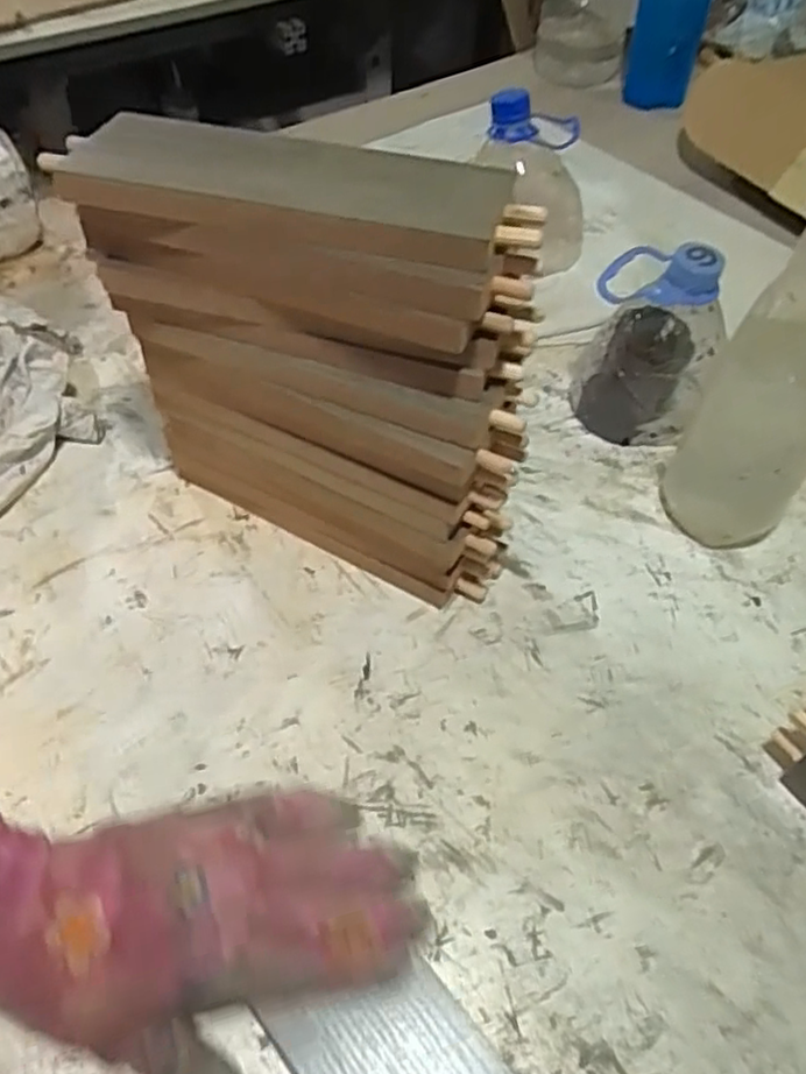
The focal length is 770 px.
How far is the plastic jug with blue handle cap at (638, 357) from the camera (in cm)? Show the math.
Opposite edges: (687, 242), (629, 446)
Real span ≈ 14.3 cm
Apparent span = sqrt((687 - 629)^2 + (446 - 242)^2) = 212 px
Depth = focal length * real span / apparent span = 770 * 14.3 / 212 = 51.9 cm
